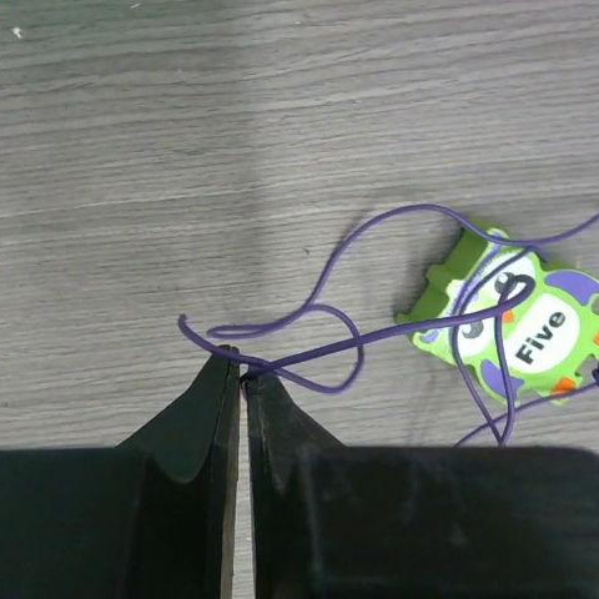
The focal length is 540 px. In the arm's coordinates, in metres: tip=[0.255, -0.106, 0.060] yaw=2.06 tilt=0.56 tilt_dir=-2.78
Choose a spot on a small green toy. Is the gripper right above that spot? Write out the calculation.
Small green toy: pixel (555, 333)
Spot straight below the gripper: (232, 308)
Offset right in the picture ≈ 0.114 m
Offset up in the picture ≈ -0.005 m
Picture right, in the arm's axes = (cos(yaw), sin(yaw)) = (cos(2.06), sin(2.06)) = (-0.470, 0.883)
Picture up, in the arm's axes = (-sin(yaw), cos(yaw)) = (-0.883, -0.470)
Move = offset right × picture right + offset up × picture up = 0.114 × (-0.470, 0.883) + (-0.005) × (-0.883, -0.470) = (-0.049, 0.103) m
Goal = tip + move = (0.255, -0.106) + (-0.049, 0.103) = (0.206, -0.003) m
Distance to move = √((-0.049)² + 0.103²) = 0.114 m
Lined up (within 0.02 m)? 0.114 ≥ 0.02, so no
